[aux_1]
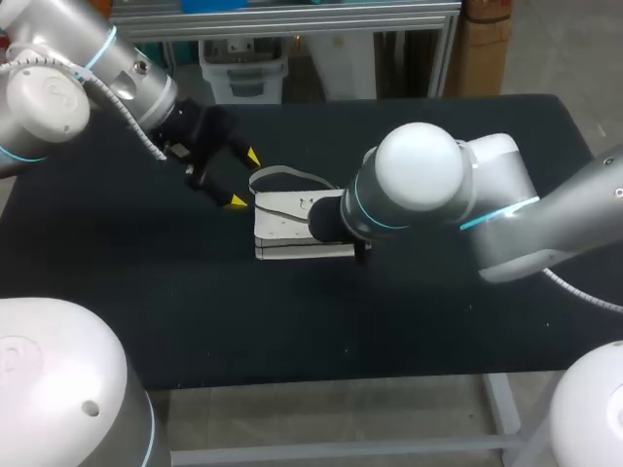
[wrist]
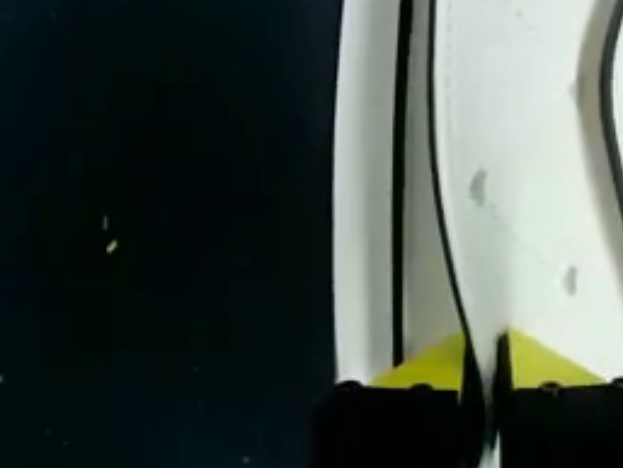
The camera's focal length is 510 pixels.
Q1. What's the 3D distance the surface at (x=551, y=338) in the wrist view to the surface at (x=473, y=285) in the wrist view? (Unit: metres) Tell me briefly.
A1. Roughly 0.027 m.

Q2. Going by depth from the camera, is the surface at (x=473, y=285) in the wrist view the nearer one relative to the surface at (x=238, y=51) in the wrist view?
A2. Yes

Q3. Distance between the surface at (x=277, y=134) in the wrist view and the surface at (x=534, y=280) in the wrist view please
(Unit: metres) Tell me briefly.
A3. roughly 0.074 m

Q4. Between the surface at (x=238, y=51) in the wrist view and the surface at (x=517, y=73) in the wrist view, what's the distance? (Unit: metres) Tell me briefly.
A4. Looks like 0.073 m.

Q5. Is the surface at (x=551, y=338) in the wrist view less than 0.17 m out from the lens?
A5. Yes

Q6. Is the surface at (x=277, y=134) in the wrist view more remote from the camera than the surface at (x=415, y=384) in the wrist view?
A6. Yes

